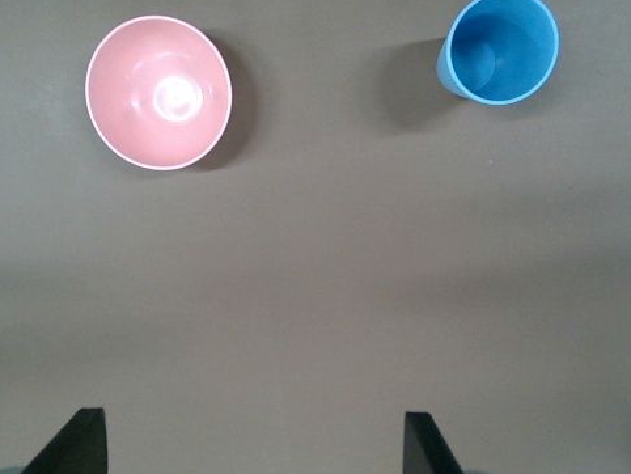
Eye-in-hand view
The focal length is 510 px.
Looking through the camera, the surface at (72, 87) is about 19.9 inches away.
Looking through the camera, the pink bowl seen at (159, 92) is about 19.4 inches away.
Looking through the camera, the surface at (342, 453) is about 23.0 inches away.
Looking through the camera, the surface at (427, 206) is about 20.5 inches away.
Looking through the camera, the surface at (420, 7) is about 19.0 inches away.
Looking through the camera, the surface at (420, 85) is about 19.6 inches away.
